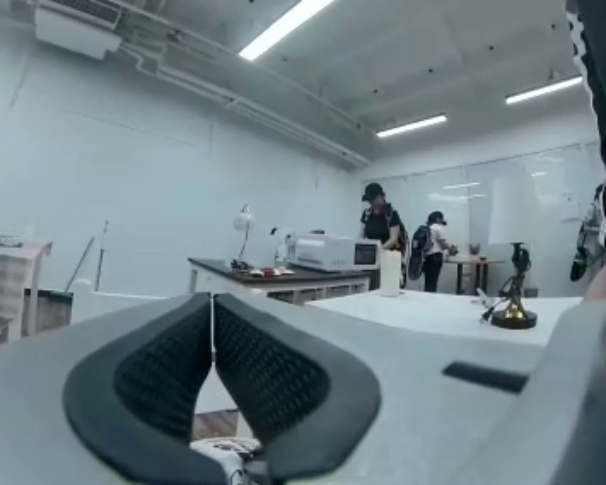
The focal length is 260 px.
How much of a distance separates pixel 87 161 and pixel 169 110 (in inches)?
51.81

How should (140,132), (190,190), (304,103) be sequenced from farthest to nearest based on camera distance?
(304,103) → (190,190) → (140,132)

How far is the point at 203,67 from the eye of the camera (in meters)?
2.896

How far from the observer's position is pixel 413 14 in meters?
2.534

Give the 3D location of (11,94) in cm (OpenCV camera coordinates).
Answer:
(-294.3, -138.1, 120.8)

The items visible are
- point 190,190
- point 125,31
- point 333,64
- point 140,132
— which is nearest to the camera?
point 125,31

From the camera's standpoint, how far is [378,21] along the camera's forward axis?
2659 mm

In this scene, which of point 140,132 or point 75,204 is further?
point 140,132

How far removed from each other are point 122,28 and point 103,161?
160.7 centimetres

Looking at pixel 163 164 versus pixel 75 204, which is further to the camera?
pixel 163 164

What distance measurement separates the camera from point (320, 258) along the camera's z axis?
1.959m

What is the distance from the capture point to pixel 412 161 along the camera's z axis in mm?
5351

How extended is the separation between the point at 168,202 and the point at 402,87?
4.491 metres

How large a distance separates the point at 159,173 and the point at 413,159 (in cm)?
490.8

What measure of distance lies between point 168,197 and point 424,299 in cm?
292.2

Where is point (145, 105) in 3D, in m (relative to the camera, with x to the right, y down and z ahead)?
(-1.914, -1.697, 2.484)

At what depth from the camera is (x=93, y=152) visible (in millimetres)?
2094

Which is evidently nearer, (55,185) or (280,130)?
(55,185)

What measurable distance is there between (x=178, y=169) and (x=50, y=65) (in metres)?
2.116

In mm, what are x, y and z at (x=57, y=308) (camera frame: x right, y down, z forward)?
(-2221, 814, 1784)

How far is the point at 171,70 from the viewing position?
2168mm

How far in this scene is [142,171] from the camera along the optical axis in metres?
2.599

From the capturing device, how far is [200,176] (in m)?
3.232
